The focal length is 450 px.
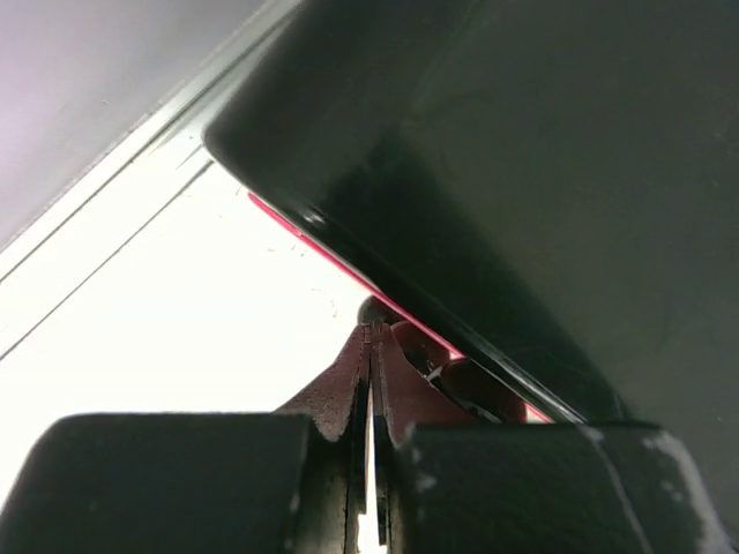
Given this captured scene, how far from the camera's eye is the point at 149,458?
0.032 meters

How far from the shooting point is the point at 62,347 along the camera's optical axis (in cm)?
25.0

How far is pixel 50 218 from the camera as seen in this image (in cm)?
26.1

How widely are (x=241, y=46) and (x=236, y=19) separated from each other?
0.064ft

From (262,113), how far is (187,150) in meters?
0.205

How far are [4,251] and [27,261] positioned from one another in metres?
0.015

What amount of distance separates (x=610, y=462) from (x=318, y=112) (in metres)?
0.079

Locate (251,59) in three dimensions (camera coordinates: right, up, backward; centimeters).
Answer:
(-8.0, 14.0, -28.6)

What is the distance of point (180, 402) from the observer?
0.872 ft

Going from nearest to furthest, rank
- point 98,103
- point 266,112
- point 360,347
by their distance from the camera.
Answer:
point 266,112 → point 360,347 → point 98,103

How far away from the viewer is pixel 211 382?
267 millimetres

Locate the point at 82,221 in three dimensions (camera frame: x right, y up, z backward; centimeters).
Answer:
(-16.9, 3.3, -25.8)

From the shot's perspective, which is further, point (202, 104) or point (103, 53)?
point (202, 104)

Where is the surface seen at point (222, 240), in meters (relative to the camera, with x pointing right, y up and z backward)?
(-0.087, 0.021, -0.255)

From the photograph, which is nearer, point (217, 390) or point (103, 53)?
point (103, 53)

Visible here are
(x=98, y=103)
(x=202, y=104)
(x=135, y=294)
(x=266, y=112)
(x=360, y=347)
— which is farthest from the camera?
(x=202, y=104)

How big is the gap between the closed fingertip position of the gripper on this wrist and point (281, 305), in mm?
129

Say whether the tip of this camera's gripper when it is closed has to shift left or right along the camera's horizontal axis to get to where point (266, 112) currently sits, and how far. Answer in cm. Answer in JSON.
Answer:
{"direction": "left", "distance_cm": 2.0}

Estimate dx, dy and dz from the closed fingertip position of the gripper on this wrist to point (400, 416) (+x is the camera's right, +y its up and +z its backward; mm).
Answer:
(6, -5, 72)

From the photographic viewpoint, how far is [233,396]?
271 millimetres

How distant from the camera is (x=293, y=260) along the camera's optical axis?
0.865ft

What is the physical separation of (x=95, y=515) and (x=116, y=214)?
0.265 metres

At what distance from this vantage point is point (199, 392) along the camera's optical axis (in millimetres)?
267

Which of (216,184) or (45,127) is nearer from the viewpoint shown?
(45,127)

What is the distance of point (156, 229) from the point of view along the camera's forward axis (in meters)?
0.249

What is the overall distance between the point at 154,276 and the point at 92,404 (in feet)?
0.273

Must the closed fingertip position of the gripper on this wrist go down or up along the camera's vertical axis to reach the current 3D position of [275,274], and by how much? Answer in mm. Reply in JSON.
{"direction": "up", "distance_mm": 21}
